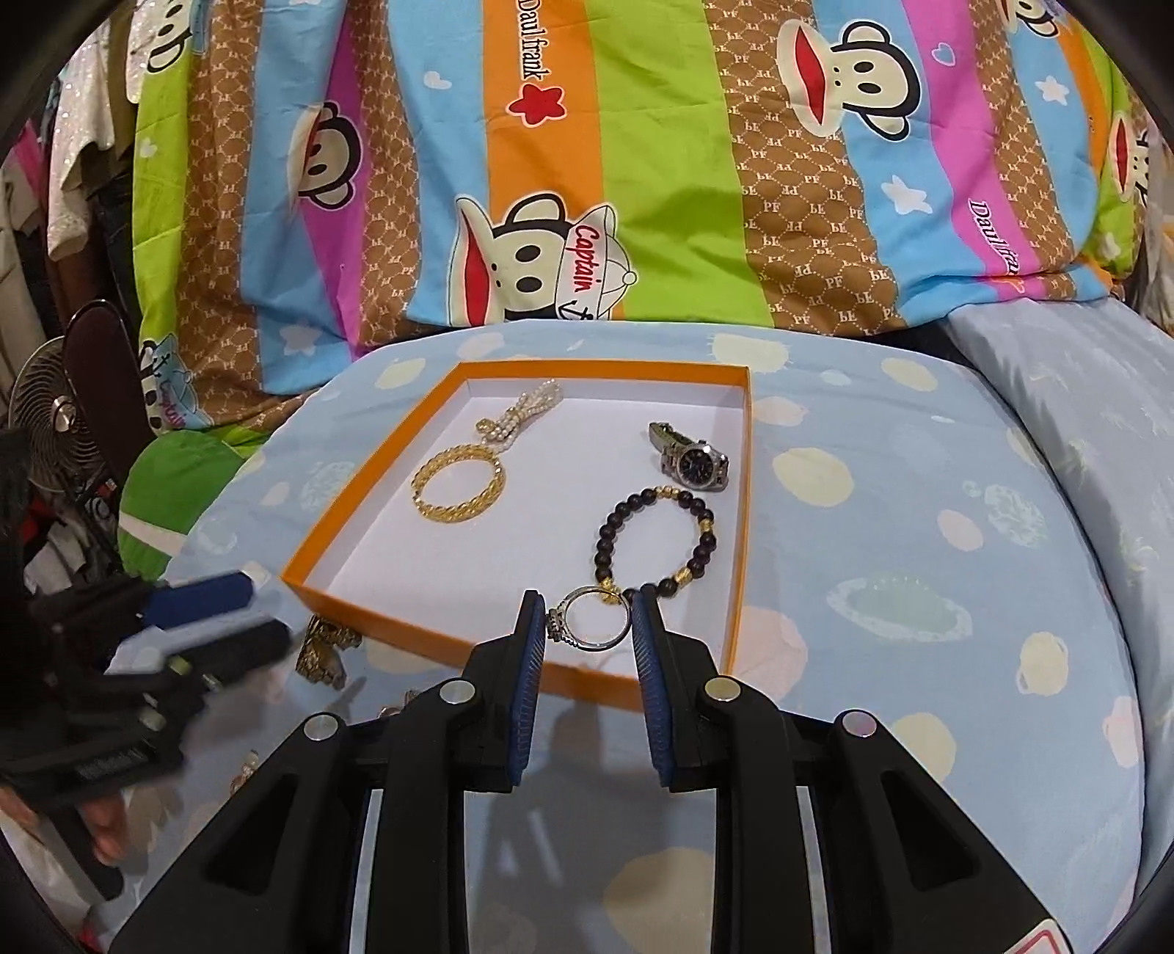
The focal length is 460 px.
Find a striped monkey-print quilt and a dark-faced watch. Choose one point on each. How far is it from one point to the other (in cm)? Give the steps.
Striped monkey-print quilt: at (588, 162), depth ≈ 40.6 cm
Dark-faced watch: at (690, 459), depth ≈ 23.1 cm
Difference in the image plane ≈ 35.3 cm
Depth difference = 40.6 - 23.1 = 17.5 cm
Distance = √(difference in the image plane² + depth difference²) = √(35.3² + 17.5²) = 39.4 cm
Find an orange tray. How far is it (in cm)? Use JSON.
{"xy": [743, 514], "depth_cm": 19.4}
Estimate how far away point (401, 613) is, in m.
0.204
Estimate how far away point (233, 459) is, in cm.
47.0
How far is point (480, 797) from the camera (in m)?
0.138
